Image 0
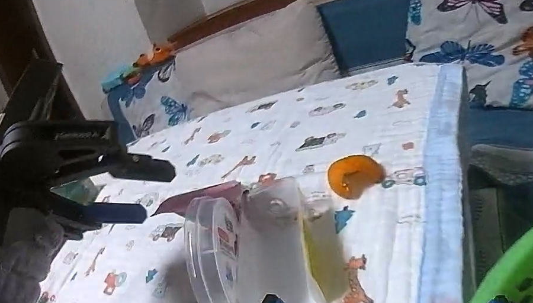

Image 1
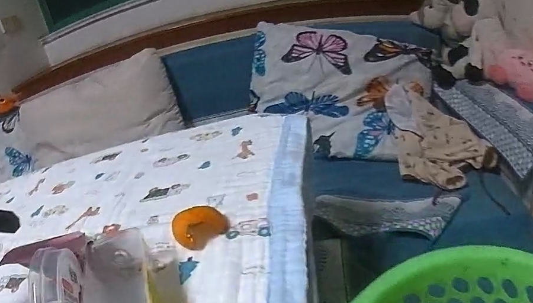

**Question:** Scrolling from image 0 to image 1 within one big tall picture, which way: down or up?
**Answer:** up

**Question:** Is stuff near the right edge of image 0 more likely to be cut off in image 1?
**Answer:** no

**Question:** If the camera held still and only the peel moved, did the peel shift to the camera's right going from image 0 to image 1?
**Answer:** no

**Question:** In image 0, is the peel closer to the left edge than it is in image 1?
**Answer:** no

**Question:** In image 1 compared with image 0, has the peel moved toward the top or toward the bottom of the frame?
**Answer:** toward the bottom

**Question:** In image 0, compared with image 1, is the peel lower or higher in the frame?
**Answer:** higher

